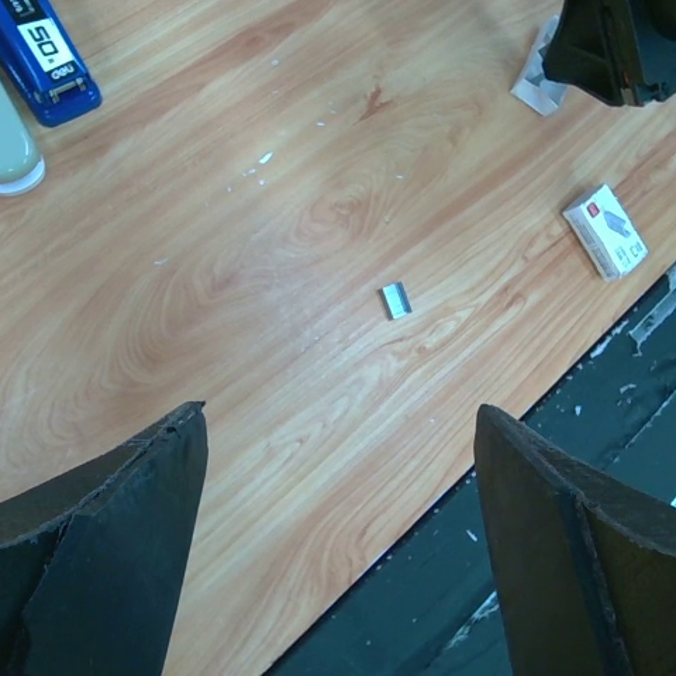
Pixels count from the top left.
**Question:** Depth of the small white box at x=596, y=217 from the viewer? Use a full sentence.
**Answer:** Relative to the camera, the small white box at x=596, y=217 sits at a depth of 378 mm.

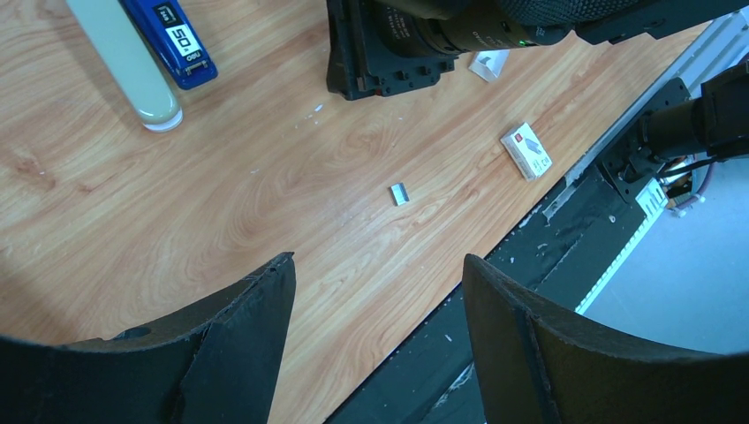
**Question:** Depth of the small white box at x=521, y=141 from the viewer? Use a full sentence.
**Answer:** Relative to the camera, the small white box at x=521, y=141 sits at a depth of 392 mm.

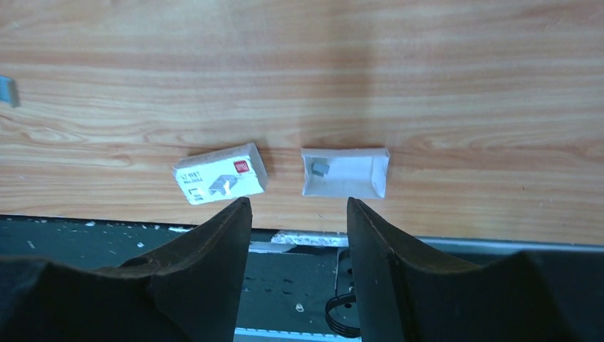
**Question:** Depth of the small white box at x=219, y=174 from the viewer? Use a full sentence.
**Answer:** Relative to the camera, the small white box at x=219, y=174 sits at a depth of 196 mm.

